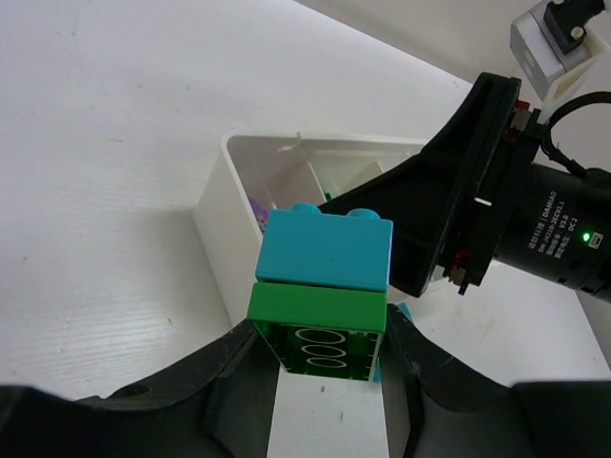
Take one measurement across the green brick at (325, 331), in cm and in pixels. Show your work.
True size ≈ 3.2 cm
Opposite edges: (255, 325), (381, 337)
Apparent size = √((381 - 255)² + (337 - 325)²) = 127 px
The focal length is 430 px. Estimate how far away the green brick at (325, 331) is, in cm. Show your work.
Depth = focal length · true size / apparent size = 430 · 3.2 / 127 = 10.8 cm
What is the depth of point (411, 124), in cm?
61.6
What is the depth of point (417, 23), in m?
0.675
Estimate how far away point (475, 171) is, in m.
0.186
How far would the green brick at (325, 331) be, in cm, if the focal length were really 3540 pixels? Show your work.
Depth = focal length · true size / apparent size = 3540 · 3.2 / 127 = 89.2 cm
